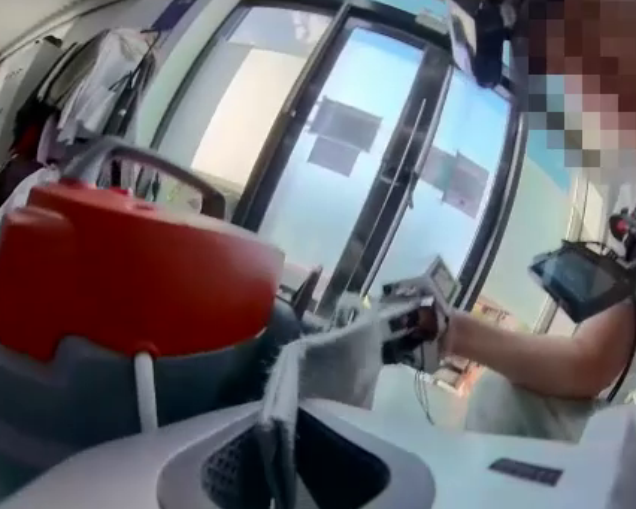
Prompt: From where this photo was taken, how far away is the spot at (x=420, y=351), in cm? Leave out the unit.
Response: 27.2

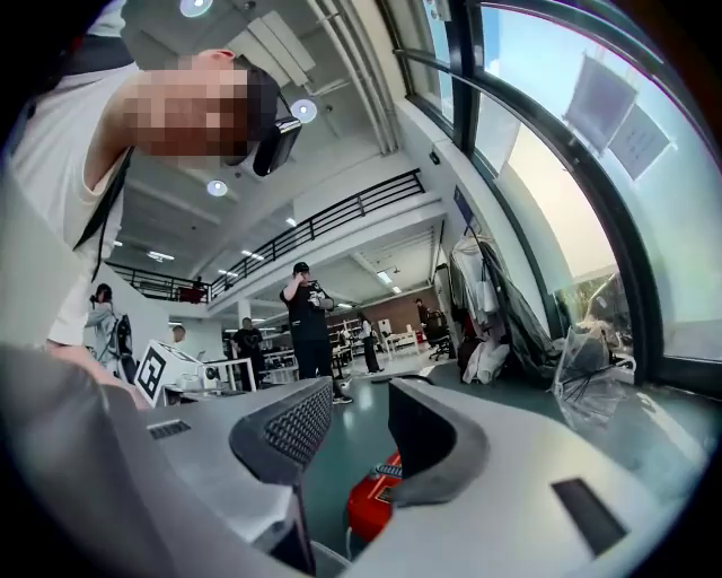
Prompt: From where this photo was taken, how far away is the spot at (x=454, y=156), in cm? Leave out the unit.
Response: 169.9

